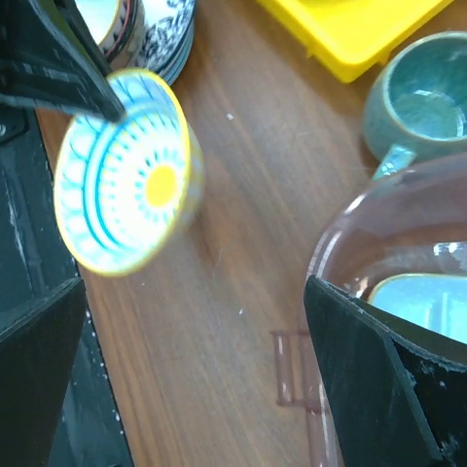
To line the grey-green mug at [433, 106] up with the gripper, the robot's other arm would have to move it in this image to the left.
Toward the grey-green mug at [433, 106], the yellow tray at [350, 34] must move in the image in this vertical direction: down.
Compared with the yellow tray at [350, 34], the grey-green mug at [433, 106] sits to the right in the photo.
